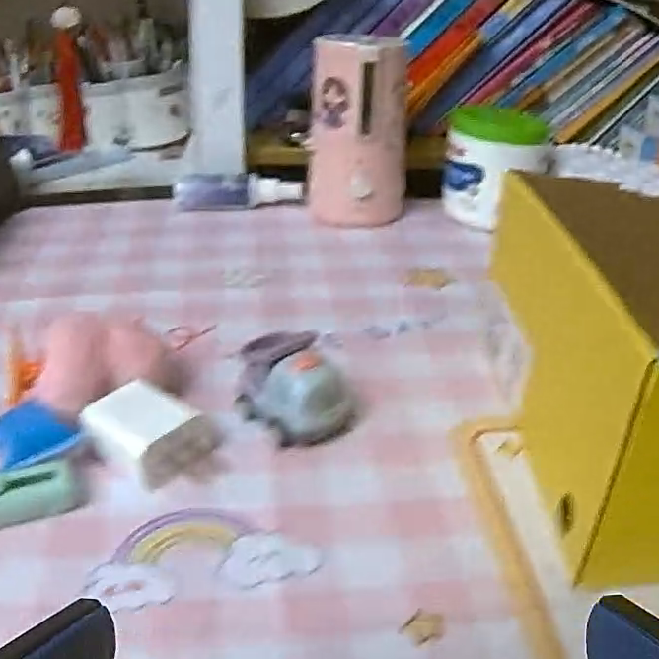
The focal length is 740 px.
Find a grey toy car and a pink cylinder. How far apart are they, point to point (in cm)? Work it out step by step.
Grey toy car: pixel (298, 393), depth: about 36.2 cm
Pink cylinder: pixel (357, 131), depth: about 57.7 cm
Gap in the image plane: about 22.9 cm
Depth gap = 57.7 - 36.2 = 21.5 cm
Straight-line distance = sqrt(gap in the image plane^2 + depth gap^2) = sqrt(22.9^2 + 21.5^2) = 31.4 cm
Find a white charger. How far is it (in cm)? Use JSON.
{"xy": [150, 432], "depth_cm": 33.9}
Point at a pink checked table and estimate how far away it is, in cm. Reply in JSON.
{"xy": [313, 634], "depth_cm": 28.4}
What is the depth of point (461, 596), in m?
0.30
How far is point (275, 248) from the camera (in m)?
0.59
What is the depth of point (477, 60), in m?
0.70
